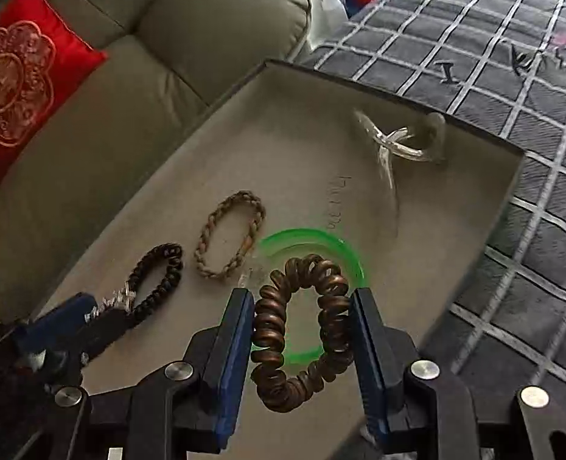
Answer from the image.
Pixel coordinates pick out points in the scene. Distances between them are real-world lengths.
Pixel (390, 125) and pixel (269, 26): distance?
14.4 inches.
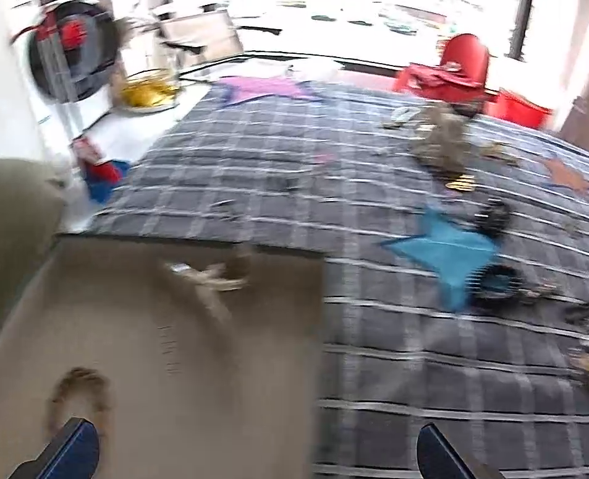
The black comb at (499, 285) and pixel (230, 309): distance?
8.6 inches.
